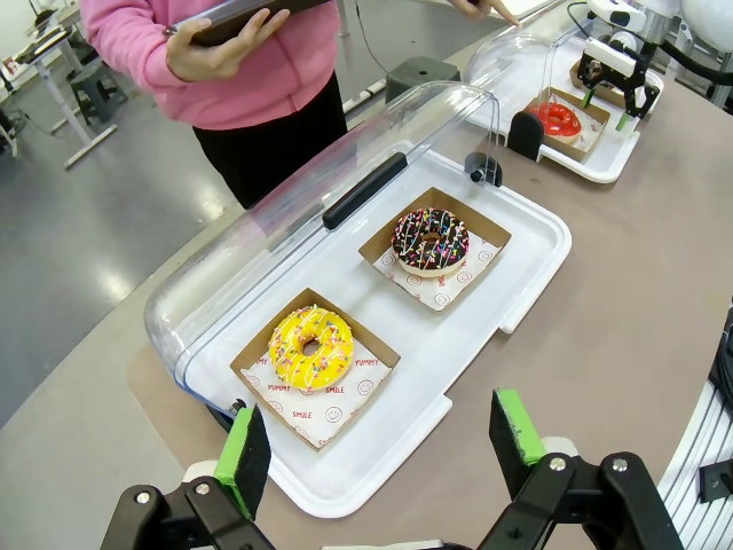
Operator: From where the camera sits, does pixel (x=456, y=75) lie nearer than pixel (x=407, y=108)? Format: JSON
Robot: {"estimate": false}
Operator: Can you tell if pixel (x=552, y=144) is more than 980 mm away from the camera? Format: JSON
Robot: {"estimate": false}
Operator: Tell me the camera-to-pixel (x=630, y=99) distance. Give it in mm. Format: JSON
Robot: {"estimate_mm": 498}
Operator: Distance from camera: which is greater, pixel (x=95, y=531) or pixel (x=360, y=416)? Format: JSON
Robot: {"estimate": "pixel (x=95, y=531)"}
